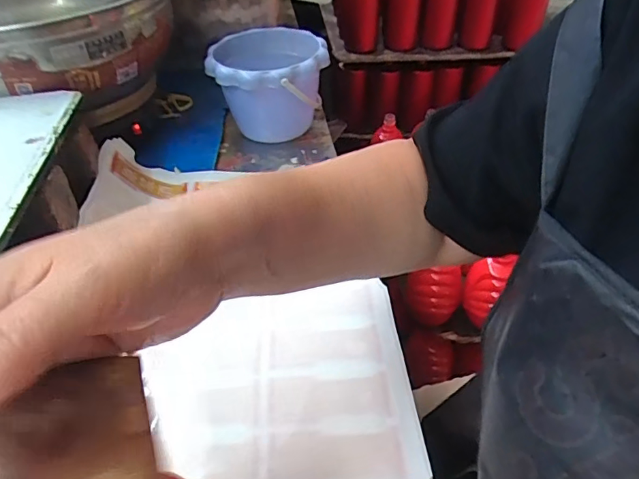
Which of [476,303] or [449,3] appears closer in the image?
[476,303]

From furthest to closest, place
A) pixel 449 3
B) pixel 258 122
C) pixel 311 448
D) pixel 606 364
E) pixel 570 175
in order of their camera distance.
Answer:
pixel 449 3 → pixel 258 122 → pixel 311 448 → pixel 570 175 → pixel 606 364

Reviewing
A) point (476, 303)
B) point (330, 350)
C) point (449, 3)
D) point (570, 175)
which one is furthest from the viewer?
point (449, 3)

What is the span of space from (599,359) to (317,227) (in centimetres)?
14.3

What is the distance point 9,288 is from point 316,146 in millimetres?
521

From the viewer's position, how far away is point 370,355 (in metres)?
0.400

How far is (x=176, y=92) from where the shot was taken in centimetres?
73.3

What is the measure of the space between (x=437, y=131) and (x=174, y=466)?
291 mm

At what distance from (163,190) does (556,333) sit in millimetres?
461

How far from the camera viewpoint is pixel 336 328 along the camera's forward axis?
0.420 metres

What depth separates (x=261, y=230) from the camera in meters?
0.224

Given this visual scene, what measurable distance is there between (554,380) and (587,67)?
144mm

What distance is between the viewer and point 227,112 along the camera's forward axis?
0.730 metres

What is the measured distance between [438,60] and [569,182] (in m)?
1.134

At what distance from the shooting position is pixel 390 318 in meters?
0.427

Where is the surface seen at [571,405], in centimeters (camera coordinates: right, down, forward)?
(10.9, 7.2, 21.0)

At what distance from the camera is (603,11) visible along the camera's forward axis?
22.0 centimetres

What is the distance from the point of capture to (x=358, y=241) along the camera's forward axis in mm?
288

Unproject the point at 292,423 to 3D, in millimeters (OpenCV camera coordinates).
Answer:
(-20, 135, 355)

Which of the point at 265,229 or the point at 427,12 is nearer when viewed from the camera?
the point at 265,229

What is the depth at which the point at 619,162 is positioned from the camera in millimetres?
208

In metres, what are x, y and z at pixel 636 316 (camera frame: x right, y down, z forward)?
(0.123, 0.030, 0.187)

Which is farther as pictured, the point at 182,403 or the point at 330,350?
the point at 330,350
